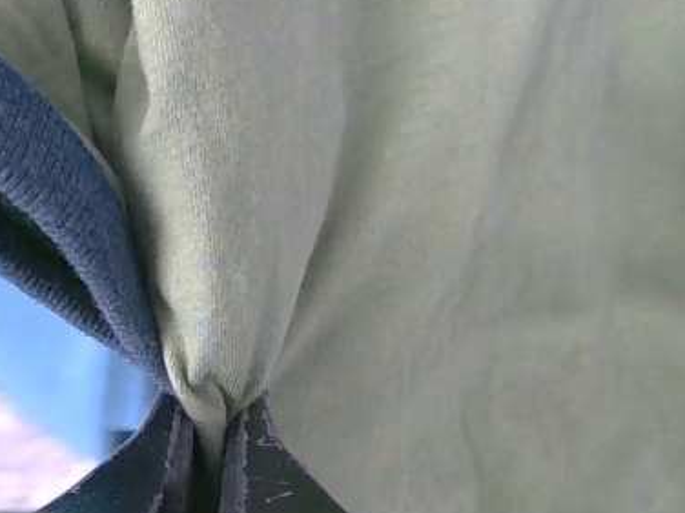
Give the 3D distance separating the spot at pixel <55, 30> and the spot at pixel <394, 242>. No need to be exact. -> Around 0.11 m.
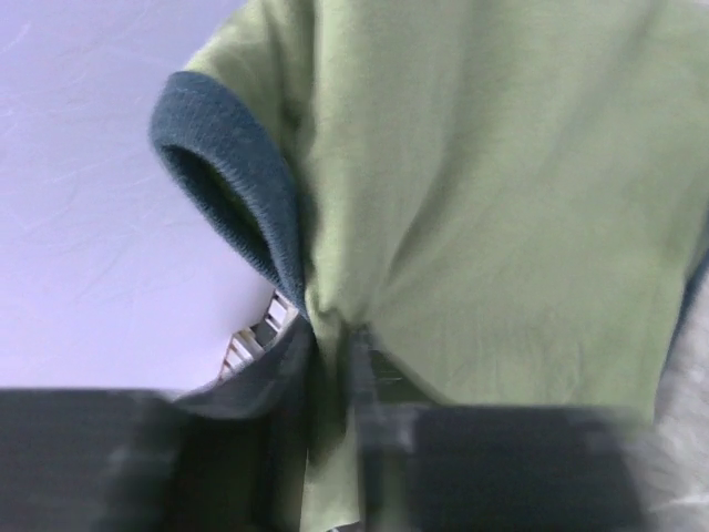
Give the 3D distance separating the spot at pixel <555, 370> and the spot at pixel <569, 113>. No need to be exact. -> Around 0.13 m.
